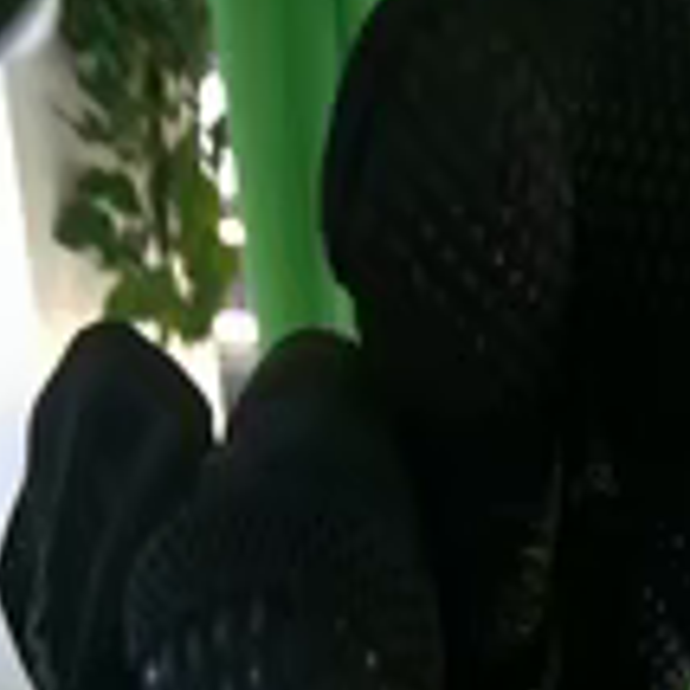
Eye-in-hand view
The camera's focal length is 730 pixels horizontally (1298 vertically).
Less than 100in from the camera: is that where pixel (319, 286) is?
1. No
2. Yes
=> 2. Yes
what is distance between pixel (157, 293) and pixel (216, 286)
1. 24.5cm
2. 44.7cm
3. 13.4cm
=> 1. 24.5cm
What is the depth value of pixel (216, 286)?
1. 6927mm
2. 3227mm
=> 2. 3227mm
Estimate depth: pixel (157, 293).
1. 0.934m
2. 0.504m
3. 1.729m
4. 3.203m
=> 4. 3.203m
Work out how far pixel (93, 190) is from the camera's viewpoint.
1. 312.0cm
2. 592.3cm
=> 1. 312.0cm
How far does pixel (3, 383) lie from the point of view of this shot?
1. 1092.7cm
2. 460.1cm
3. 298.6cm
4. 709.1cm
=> 3. 298.6cm
